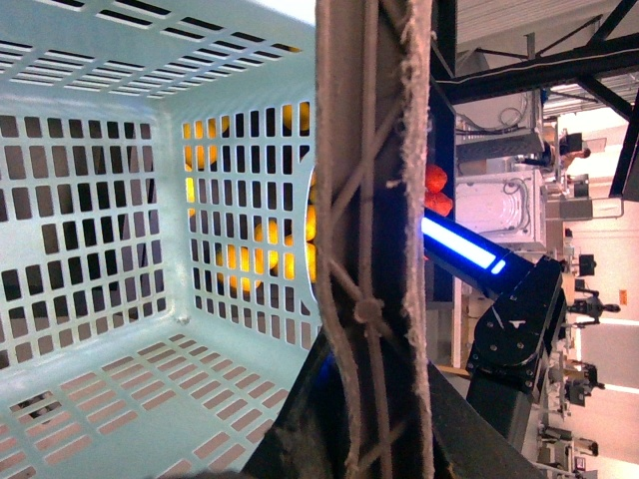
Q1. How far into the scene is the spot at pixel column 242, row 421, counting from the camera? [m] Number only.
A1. 0.275

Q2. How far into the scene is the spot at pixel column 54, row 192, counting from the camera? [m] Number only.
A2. 0.283

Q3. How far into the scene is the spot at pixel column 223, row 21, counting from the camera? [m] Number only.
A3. 0.170

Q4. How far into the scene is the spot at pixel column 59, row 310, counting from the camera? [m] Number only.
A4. 0.304

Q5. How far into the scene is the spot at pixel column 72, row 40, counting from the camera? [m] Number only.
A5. 0.178

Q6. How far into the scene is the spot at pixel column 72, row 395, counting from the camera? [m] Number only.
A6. 0.280

